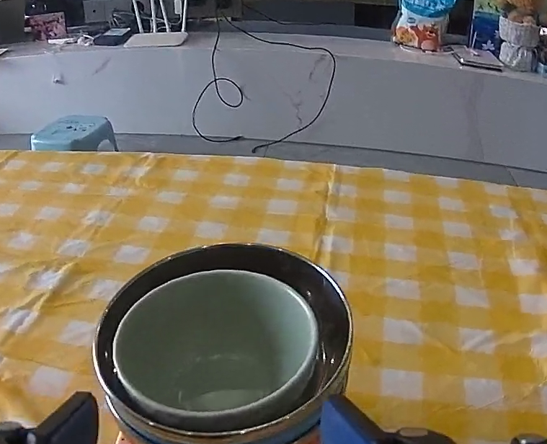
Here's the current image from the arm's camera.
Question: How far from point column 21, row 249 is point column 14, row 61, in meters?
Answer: 1.473

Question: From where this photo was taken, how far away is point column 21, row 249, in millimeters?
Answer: 505

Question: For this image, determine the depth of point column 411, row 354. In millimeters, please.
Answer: 395

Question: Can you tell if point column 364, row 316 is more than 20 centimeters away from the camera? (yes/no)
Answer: yes

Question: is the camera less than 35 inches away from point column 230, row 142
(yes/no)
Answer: no

